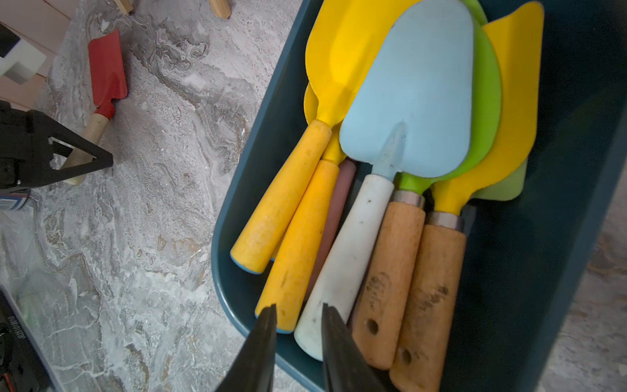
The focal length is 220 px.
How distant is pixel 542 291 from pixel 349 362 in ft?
0.30

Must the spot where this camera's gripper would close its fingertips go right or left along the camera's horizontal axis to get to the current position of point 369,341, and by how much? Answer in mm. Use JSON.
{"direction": "right", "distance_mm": 34}

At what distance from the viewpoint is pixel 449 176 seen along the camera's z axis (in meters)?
0.12

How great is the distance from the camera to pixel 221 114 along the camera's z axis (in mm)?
239

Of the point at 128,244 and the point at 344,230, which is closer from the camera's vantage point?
the point at 344,230

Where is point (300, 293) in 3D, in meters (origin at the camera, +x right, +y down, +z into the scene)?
(0.000, 0.055, 0.128)

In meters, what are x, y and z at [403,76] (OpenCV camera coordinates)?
(0.061, -0.065, 0.130)

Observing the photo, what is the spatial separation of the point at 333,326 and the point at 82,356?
351 mm

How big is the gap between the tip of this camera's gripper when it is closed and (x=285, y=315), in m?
0.03

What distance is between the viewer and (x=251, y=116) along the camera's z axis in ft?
0.74

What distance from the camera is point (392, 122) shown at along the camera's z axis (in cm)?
13.5

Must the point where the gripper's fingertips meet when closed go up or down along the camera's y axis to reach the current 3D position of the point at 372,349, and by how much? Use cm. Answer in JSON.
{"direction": "down", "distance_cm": 2.3}

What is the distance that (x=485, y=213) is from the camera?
0.14 m

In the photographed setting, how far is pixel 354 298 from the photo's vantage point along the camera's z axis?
120 millimetres

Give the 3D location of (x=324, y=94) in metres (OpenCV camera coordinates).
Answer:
(0.016, -0.063, 0.151)

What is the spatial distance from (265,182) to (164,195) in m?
0.16

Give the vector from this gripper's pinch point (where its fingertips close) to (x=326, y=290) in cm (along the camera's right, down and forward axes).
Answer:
(1.3, 0.0, 2.6)

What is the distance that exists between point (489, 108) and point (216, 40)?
273 millimetres

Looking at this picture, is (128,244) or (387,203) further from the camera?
(128,244)

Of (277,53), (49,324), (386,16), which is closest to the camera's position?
(386,16)

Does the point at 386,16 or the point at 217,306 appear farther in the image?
the point at 217,306

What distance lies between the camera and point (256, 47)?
23.5 centimetres

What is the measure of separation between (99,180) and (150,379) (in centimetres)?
23.5

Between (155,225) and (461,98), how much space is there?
29.3 centimetres

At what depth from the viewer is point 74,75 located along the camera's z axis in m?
0.35

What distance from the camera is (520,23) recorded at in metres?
0.11

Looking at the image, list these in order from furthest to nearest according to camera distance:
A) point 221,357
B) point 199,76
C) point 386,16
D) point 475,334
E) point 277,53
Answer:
1. point 199,76
2. point 277,53
3. point 221,357
4. point 386,16
5. point 475,334
